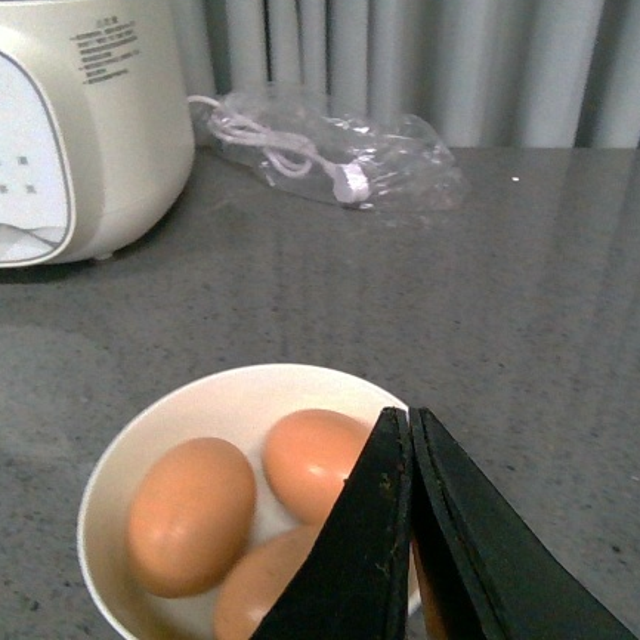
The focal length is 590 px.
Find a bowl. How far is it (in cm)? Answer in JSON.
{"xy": [235, 404], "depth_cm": 22.7}
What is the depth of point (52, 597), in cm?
20.1
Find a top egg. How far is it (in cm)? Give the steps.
Pixel: (315, 444)
Edge pixels: (283, 503), (330, 411)
Size in pixels = √((330 - 283)² + (503 - 411)²) = 103 px
Actual size ≈ 3.5 cm
Distance from the camera = focal length · actual size / size in pixels = 590 · 3.5 / 103 = 20.0 cm
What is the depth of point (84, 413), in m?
0.275
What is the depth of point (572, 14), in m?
0.539
